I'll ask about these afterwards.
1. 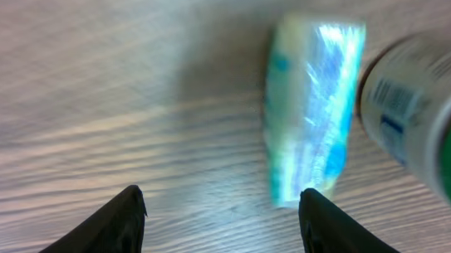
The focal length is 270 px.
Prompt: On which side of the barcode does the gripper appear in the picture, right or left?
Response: left

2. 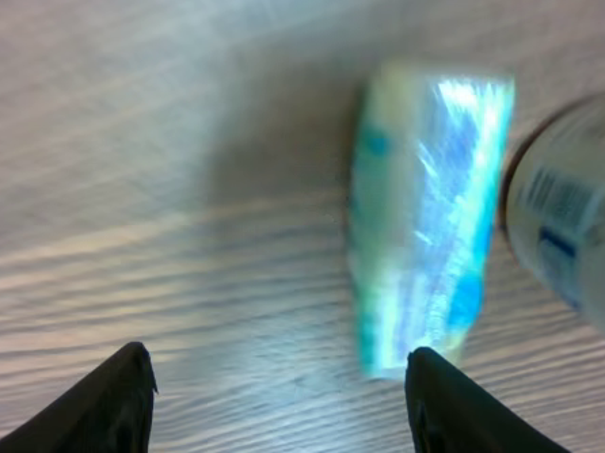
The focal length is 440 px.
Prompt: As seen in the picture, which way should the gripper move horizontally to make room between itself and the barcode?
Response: left

